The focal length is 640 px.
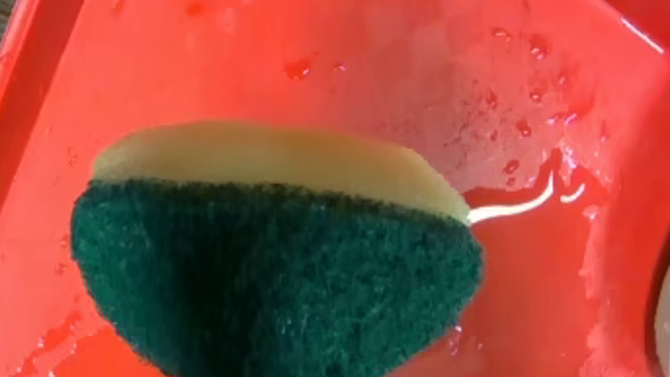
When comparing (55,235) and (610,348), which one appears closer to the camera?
(55,235)

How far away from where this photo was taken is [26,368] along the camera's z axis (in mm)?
177

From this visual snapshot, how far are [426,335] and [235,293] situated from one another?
2.7 cm

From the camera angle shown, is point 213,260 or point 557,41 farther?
point 557,41

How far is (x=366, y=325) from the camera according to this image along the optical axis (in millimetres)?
80

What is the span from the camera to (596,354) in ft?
0.89

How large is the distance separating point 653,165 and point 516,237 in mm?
60

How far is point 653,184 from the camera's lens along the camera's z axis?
24.9cm

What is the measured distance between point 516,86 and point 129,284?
6.43 inches

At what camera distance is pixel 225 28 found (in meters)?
0.17

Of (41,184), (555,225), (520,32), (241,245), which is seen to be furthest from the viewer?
(555,225)

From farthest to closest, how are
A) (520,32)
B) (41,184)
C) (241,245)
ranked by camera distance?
(520,32)
(41,184)
(241,245)

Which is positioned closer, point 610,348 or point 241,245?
point 241,245

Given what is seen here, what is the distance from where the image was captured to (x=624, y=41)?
0.22m

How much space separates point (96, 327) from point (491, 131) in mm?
138

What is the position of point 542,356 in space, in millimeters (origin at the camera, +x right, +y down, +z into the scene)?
(82, 67, 260)

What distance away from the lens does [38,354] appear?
6.96 inches

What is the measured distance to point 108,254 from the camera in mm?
74

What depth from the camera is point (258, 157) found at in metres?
0.08

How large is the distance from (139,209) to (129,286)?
1.0 cm

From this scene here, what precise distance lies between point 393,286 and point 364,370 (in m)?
0.01

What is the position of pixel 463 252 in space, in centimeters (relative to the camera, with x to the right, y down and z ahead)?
(1.6, 0.8, 8.4)

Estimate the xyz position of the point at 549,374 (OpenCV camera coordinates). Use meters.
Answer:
(0.087, 0.076, 0.266)
